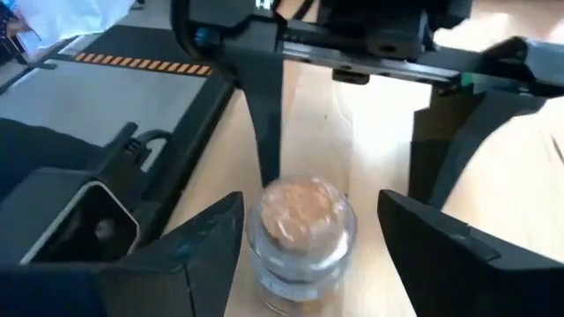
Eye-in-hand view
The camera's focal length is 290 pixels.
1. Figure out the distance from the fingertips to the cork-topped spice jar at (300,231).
~21 mm
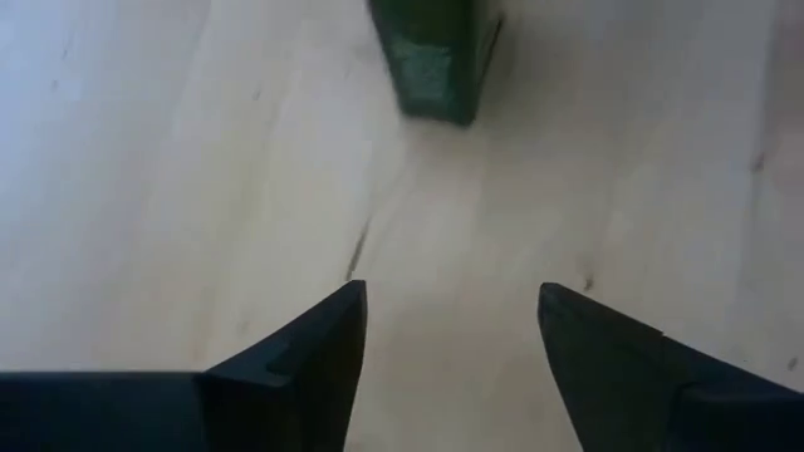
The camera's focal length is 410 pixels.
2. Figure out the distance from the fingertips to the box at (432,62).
~73 mm
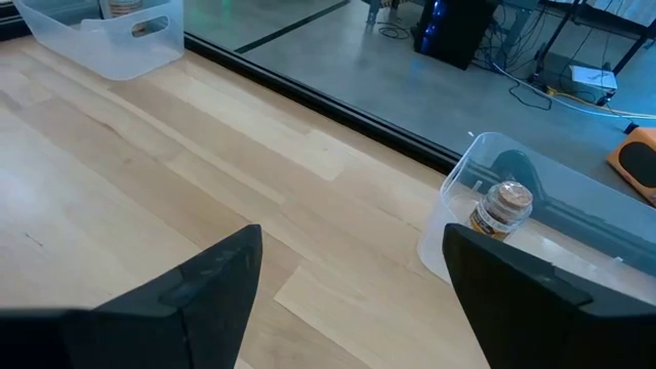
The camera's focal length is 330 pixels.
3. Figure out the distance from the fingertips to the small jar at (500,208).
~243 mm
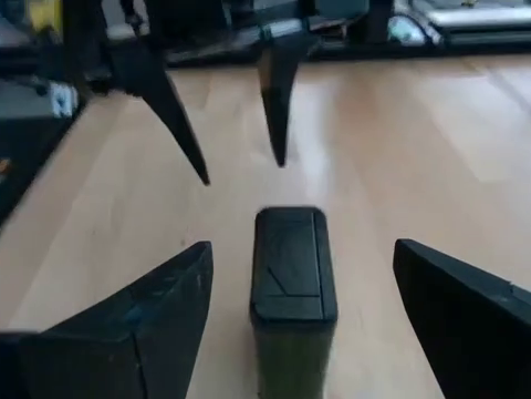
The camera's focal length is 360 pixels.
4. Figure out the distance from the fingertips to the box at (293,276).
~18 mm
